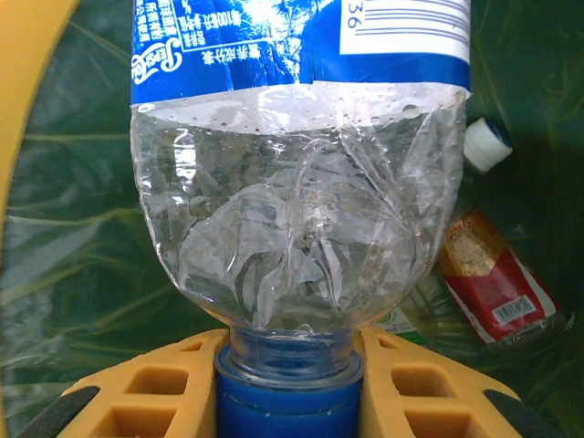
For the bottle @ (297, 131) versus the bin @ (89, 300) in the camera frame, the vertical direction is up.
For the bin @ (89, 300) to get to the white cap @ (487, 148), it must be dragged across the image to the right.
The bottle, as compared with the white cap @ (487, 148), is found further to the left in the image.
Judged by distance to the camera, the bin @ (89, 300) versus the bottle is farther.
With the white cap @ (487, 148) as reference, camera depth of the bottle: closer.
